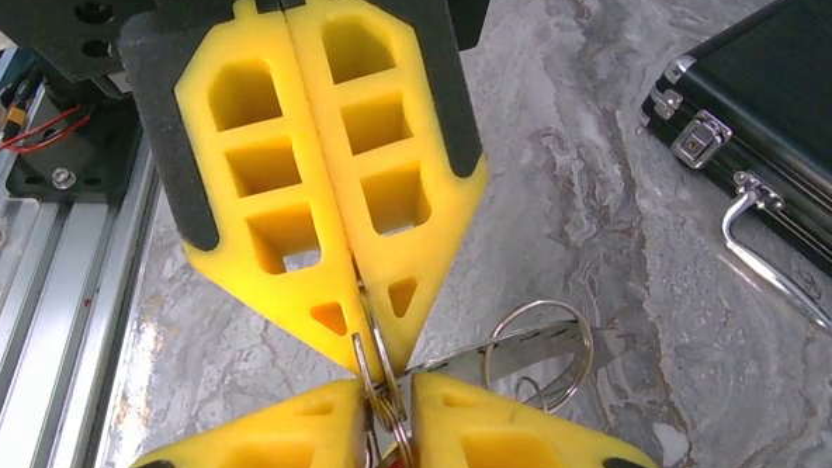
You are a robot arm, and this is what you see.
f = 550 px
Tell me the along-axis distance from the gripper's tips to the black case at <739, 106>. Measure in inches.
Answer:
Still 11.0 in.
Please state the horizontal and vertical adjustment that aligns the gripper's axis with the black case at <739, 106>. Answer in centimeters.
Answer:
The in-plane displacement from the gripper axis to the black case at <739, 106> amounts to 23.4 cm to the right and 2.8 cm down.
